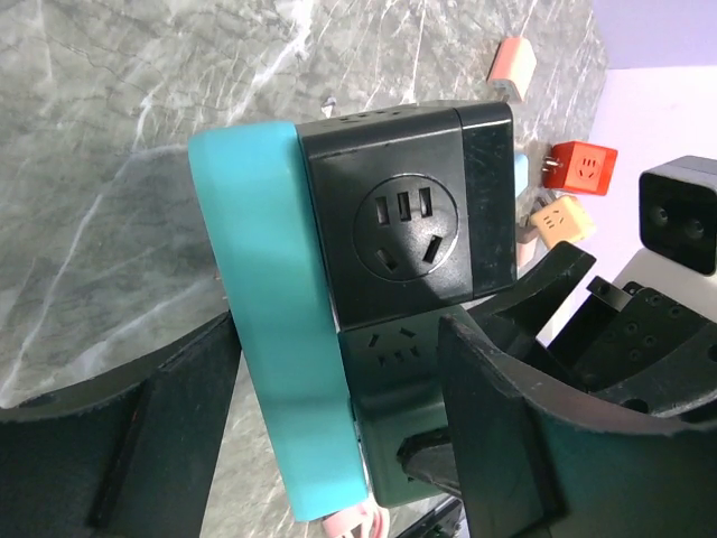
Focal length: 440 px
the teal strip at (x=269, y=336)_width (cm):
2.9
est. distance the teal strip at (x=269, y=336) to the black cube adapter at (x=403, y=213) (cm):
5.4
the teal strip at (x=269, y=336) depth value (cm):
13.3
